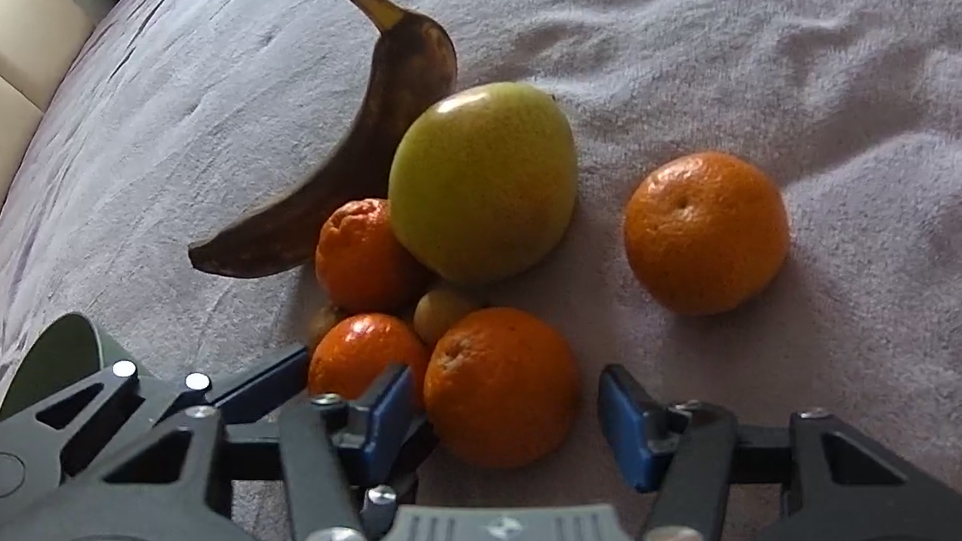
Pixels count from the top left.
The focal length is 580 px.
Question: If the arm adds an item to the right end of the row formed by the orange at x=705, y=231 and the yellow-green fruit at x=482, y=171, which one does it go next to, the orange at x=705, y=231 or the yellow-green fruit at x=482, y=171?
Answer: the orange

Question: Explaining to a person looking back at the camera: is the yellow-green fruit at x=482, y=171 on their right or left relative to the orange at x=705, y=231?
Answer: right

